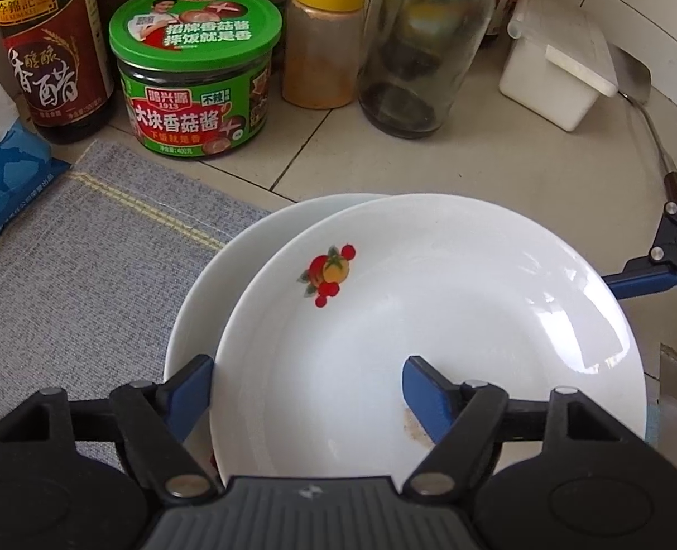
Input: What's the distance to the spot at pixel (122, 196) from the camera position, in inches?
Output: 8.6 in
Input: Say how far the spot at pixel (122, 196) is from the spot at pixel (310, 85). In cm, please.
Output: 14.7 cm
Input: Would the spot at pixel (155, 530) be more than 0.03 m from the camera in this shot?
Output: yep
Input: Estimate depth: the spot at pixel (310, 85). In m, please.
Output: 0.269 m
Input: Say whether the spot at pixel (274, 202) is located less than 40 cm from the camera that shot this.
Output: yep
